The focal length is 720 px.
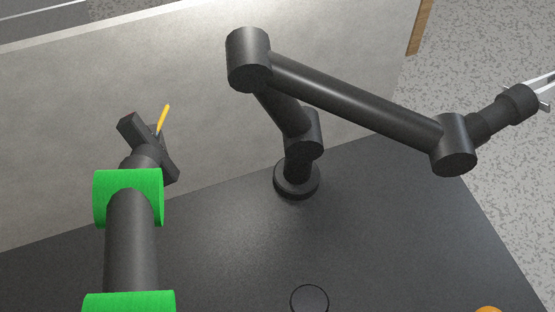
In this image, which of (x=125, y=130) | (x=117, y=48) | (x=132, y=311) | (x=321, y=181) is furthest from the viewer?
(x=321, y=181)

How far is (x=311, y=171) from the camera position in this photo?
1.556 meters

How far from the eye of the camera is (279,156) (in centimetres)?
185.9

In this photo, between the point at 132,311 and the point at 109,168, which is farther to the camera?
the point at 109,168

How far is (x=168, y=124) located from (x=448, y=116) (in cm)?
62.4

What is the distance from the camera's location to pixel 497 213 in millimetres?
2308

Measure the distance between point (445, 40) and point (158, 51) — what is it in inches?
63.85

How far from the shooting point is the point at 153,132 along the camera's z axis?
1.210 meters

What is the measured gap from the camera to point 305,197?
154.4 cm

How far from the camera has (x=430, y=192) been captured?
1.582 m

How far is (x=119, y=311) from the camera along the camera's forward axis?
771mm

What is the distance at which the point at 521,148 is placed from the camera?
245.8 cm

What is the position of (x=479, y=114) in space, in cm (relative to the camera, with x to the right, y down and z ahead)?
(35.4, -7.2, 126.0)

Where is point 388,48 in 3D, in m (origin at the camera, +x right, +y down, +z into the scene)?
(0.256, -0.249, 1.664)

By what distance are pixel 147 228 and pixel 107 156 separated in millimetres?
648

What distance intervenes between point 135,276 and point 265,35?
21.44 inches

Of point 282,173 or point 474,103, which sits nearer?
point 282,173
